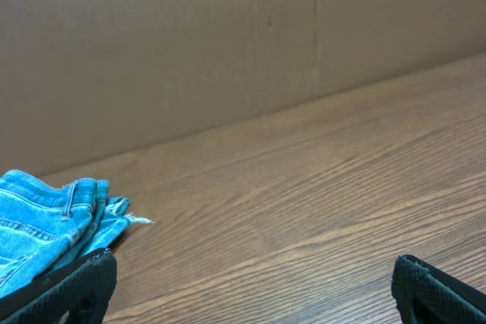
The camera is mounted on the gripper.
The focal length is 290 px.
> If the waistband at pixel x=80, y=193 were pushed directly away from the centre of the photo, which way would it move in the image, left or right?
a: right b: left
b: left
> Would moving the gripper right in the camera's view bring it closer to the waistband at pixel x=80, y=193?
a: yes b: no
b: no
